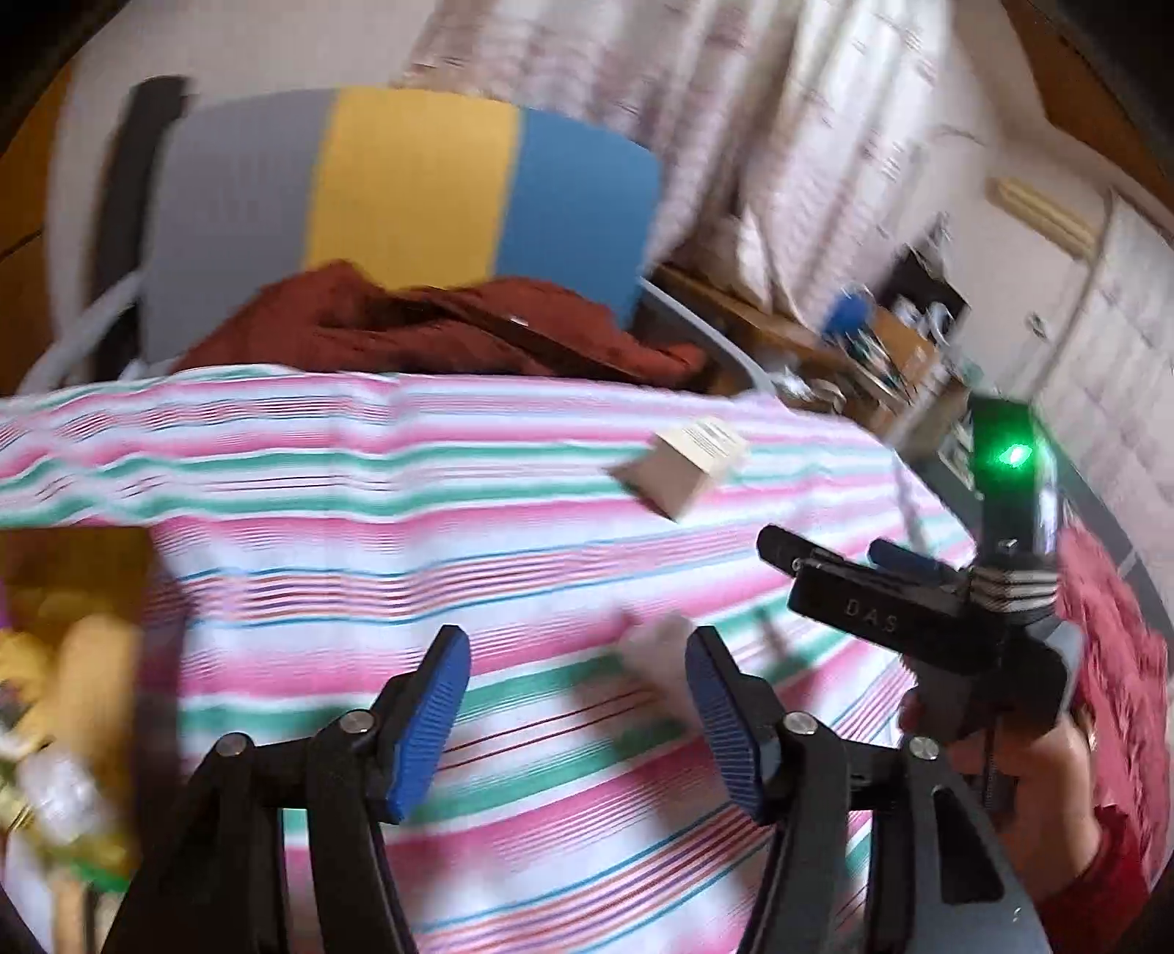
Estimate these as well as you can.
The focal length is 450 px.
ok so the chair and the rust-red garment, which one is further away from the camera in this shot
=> the chair
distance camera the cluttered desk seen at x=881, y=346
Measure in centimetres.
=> 166.5 cm
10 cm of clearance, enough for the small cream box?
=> yes
